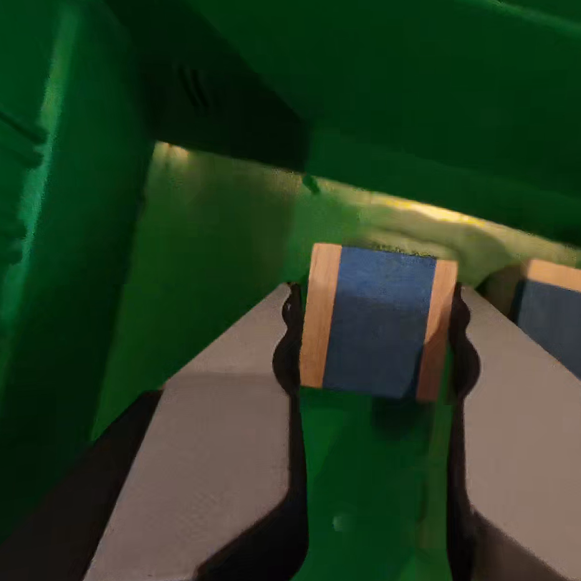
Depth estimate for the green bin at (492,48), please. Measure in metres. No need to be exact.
Its depth is about 0.12 m.
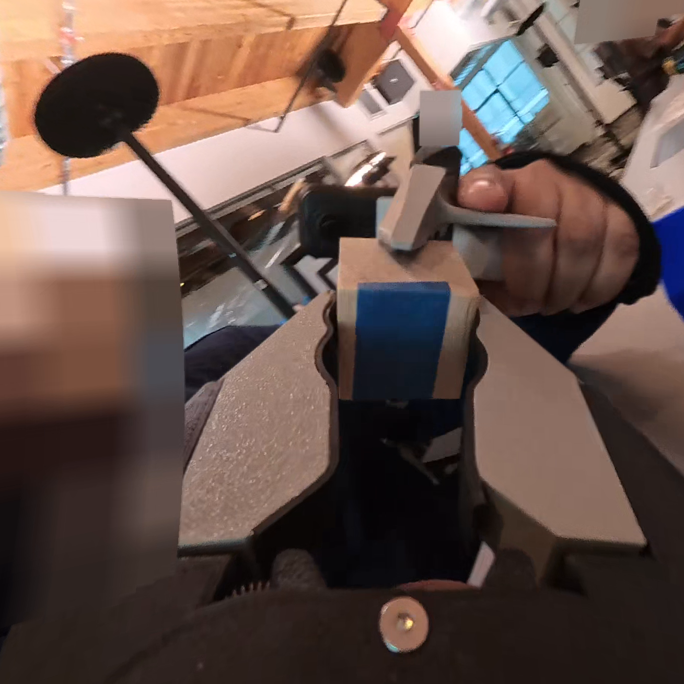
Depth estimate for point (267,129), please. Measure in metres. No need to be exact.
Its depth is about 4.86 m.
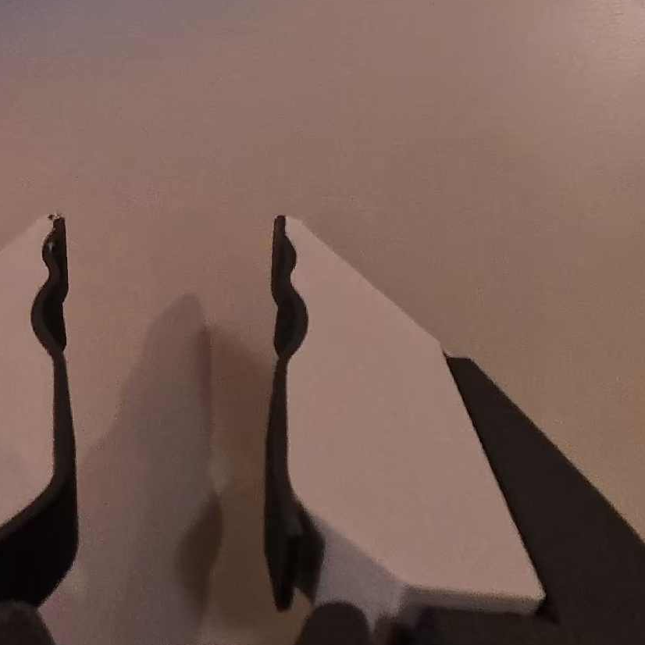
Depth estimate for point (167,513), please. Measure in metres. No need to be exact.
Its depth is about 0.17 m.
